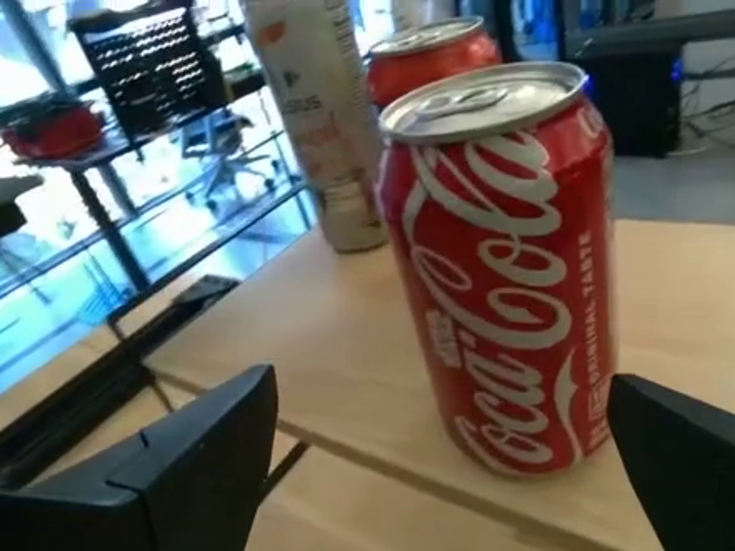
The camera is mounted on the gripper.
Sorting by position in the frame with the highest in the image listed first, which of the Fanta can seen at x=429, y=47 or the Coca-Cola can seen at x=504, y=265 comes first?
the Fanta can
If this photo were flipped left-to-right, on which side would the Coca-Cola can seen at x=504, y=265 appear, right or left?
left
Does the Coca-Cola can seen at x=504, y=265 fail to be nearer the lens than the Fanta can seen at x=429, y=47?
no
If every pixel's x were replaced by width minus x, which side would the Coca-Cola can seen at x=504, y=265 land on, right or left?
left
